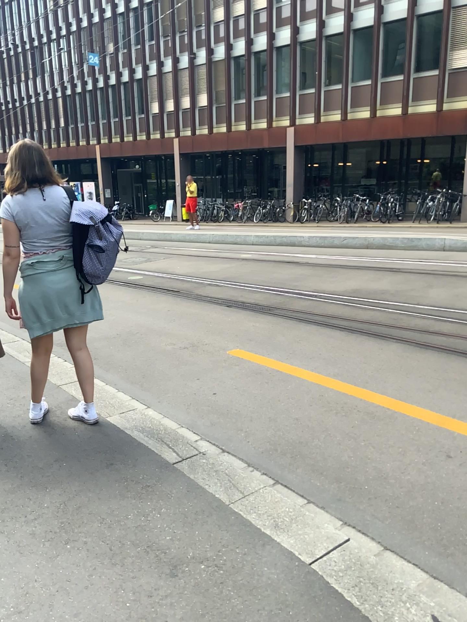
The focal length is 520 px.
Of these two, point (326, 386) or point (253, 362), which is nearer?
point (326, 386)

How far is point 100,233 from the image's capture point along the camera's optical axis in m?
2.90

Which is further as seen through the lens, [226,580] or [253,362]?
[253,362]

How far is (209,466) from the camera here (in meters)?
2.66

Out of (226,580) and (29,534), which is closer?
(226,580)

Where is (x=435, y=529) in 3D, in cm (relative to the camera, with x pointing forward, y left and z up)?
(224, -88, -98)

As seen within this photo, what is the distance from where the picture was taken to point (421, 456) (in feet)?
9.34

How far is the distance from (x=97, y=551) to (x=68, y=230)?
174 cm

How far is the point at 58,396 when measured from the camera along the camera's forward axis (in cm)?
372

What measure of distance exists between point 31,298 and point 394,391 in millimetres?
2526

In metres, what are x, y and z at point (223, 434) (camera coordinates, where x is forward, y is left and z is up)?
(3.19, 0.05, -0.81)

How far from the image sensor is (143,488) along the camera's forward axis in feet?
8.11

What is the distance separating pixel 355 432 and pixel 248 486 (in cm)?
93

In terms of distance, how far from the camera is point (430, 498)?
2477 millimetres

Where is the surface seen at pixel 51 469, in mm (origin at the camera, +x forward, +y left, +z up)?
(2678, 939, -854)

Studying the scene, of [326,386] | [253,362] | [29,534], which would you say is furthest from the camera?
[253,362]

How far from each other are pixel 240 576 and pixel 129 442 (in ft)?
4.01

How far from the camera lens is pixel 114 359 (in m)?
4.68

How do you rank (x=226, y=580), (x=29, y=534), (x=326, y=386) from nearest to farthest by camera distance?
(x=226, y=580) < (x=29, y=534) < (x=326, y=386)

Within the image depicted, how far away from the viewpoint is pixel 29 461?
276 centimetres

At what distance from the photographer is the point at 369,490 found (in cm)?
255

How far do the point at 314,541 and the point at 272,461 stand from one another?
809 millimetres

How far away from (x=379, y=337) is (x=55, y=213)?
10.5 feet
